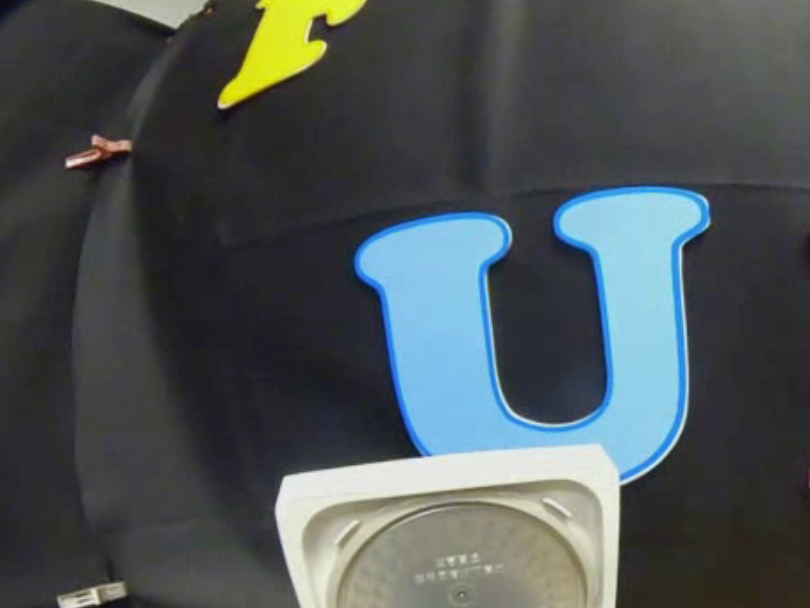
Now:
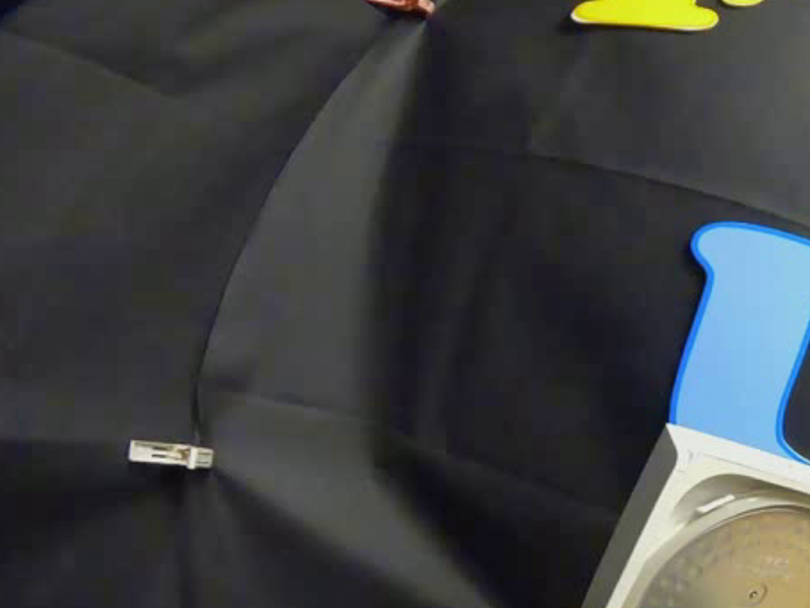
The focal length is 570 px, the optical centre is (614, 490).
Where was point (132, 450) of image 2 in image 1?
[61, 603]
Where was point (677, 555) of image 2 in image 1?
[341, 589]
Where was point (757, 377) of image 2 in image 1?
[461, 362]
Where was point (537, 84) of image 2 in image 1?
[209, 182]
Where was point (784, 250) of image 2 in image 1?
[431, 234]
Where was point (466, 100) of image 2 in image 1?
[174, 222]
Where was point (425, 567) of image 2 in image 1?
out of view
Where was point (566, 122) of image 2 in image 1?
[240, 207]
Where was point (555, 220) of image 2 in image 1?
[263, 296]
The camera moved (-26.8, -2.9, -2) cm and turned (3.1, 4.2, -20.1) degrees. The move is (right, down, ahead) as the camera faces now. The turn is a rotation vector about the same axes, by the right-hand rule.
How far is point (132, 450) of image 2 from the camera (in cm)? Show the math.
Same point in image 1: (61, 603)
Lens distortion: too large to triangulate
Depth by eye ≈ 40.3 cm
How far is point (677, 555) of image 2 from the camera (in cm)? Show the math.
Same point in image 1: (341, 589)
Lens distortion: too large to triangulate
Depth by eye ≈ 36.5 cm
